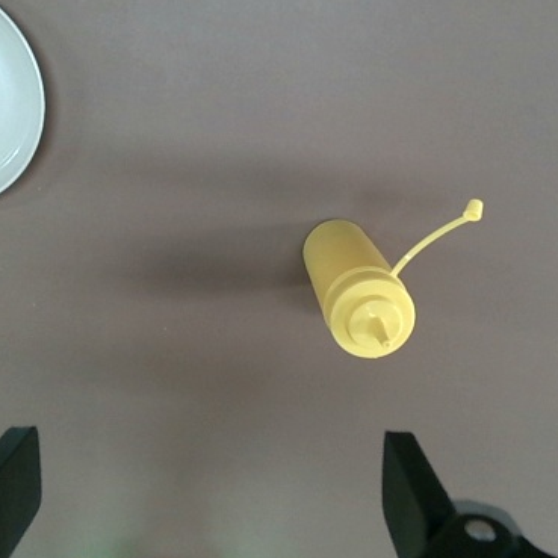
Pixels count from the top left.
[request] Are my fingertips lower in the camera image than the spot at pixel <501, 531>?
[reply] no
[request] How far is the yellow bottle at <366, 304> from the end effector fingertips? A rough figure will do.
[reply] 25 centimetres
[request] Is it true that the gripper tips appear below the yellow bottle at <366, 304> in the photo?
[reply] yes
